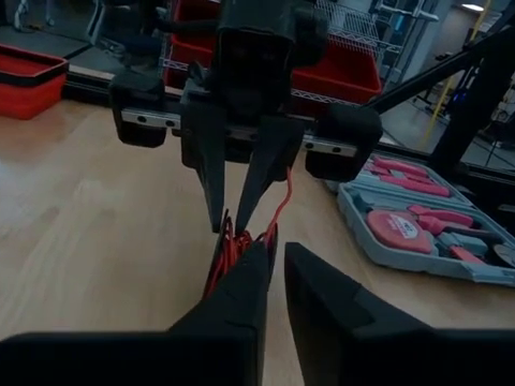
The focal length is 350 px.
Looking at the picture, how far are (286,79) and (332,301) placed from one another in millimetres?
199

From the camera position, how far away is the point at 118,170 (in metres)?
0.348

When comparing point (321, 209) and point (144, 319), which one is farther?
point (321, 209)

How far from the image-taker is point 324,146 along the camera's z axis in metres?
0.245

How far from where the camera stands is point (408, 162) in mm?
550

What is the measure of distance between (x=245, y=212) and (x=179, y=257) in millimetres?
89

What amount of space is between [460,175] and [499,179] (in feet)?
0.335

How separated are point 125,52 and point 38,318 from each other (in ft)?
9.586

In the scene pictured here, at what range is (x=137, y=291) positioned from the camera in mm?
226

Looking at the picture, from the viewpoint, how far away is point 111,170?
1.131 ft

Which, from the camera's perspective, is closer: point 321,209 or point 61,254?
point 61,254

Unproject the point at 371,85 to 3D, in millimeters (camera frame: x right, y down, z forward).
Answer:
(620, -588, 1916)

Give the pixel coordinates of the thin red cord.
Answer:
(233, 246)

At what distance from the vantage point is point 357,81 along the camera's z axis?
1.984m

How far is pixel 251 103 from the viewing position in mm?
241

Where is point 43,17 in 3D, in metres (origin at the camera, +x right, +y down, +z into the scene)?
(-2.567, -2.103, 4.030)

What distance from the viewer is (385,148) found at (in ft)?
1.989

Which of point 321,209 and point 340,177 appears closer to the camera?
point 340,177
